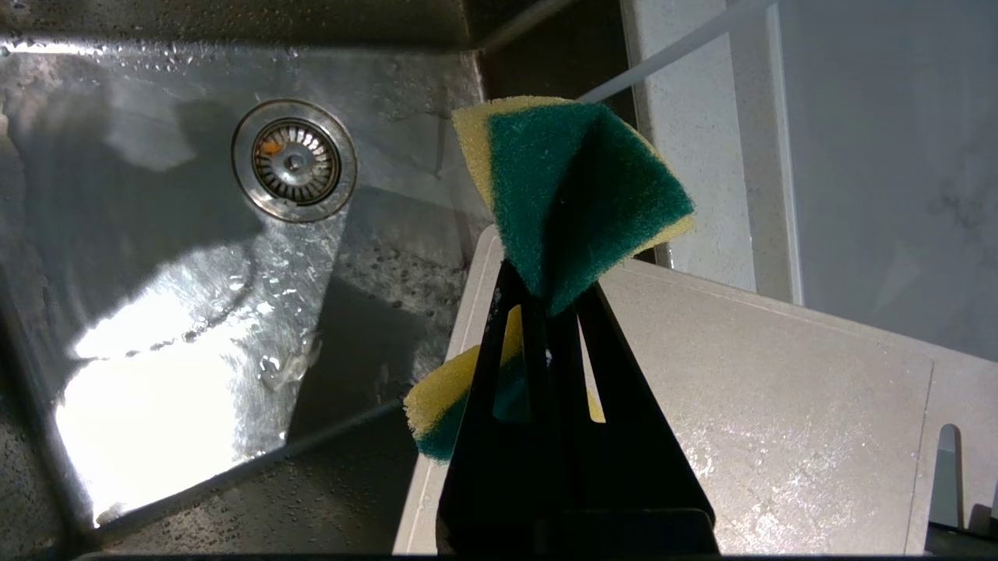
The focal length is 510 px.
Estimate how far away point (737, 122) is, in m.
0.570
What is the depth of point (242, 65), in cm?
46.5
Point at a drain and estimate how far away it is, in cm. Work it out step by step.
Location: (292, 146)
Endpoints: (233, 160), (355, 160)
Size in the image = 355 - 233 = 122 px
Physical size ≈ 11.6 cm
Distance from the camera = focal length · physical size / size in the image = 510 · 11.6 / 122 = 48.5 cm
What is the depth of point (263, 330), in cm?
48.5
